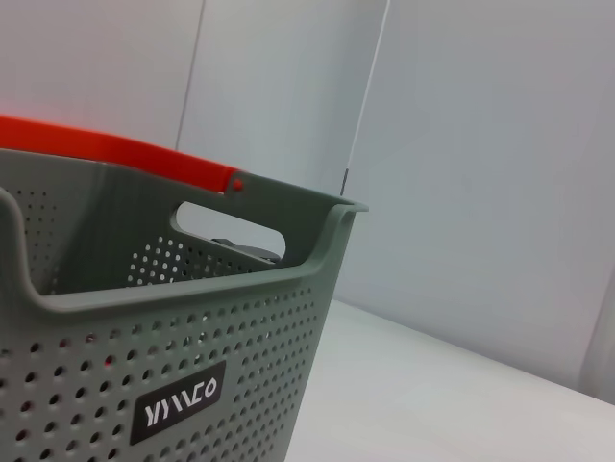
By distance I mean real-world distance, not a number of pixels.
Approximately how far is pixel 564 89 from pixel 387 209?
28.4 centimetres

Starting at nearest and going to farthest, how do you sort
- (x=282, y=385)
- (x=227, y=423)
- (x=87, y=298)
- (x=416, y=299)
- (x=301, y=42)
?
(x=87, y=298) < (x=227, y=423) < (x=282, y=385) < (x=301, y=42) < (x=416, y=299)

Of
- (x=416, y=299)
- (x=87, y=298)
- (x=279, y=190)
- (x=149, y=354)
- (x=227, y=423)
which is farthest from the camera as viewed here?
(x=416, y=299)

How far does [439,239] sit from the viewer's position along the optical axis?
852 mm

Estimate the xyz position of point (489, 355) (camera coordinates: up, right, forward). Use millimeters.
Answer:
(-170, 264, 828)

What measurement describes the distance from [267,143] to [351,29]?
22.6cm

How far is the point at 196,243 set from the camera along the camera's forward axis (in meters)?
0.48

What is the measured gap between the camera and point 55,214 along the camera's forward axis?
1.522 feet

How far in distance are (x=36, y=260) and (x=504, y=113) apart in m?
0.62

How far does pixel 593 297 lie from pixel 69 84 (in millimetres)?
671

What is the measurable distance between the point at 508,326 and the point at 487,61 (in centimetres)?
36.7

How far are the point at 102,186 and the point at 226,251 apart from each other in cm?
12.1

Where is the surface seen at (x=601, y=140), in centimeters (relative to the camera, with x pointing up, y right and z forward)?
(12.1, 38.3, 75.6)

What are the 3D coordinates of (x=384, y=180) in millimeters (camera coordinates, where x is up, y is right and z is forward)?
(82, 126, 883)

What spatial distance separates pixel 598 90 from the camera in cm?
75.4

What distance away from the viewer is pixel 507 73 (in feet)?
2.62

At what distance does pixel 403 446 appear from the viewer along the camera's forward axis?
485 millimetres

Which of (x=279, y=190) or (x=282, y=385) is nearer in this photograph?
(x=282, y=385)

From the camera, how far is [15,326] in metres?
0.18

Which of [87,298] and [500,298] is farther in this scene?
[500,298]

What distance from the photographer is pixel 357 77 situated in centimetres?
86.2

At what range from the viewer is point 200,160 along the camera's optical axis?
478mm

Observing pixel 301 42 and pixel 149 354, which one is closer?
pixel 149 354
